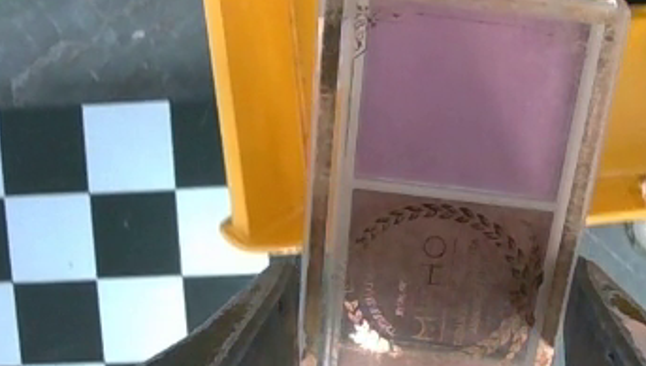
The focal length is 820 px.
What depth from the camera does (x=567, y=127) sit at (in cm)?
12.3

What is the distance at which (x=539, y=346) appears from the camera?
5.55 inches

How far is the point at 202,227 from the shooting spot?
33.9 centimetres

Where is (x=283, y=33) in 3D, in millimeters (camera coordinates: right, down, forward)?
(-11, -44, 240)

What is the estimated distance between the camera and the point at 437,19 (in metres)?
0.12

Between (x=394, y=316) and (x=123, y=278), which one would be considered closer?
(x=394, y=316)

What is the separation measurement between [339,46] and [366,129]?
14 mm

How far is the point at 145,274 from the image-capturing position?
0.35m

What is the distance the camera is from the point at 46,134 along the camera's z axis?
0.35 metres

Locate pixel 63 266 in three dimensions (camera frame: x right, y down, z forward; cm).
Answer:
(-10.4, 3.4, 35.2)

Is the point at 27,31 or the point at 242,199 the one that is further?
the point at 27,31

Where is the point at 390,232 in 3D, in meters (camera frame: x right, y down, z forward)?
(0.012, 0.008, 0.135)

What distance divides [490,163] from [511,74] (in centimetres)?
1.5

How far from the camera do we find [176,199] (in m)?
0.34

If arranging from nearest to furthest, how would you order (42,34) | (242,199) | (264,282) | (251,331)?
(251,331), (264,282), (242,199), (42,34)

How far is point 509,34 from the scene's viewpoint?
11.8cm

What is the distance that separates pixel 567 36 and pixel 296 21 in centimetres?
14.7

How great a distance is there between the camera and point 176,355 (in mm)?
101

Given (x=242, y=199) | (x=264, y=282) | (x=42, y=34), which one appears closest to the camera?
(x=264, y=282)

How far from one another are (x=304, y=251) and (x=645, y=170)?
0.15 metres

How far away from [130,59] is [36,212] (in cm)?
7.8

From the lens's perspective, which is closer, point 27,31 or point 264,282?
point 264,282

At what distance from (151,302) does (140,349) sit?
21mm
